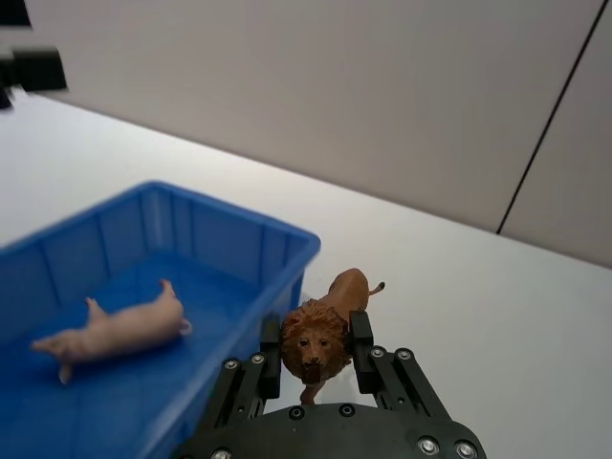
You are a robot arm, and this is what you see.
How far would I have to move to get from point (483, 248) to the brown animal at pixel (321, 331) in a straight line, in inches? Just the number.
14.6
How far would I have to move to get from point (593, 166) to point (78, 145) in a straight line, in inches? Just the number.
27.0
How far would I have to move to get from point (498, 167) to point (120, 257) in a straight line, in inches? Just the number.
17.3
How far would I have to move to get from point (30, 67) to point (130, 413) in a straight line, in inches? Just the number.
7.9
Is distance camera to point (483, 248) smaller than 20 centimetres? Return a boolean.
false
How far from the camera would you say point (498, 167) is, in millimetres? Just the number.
466
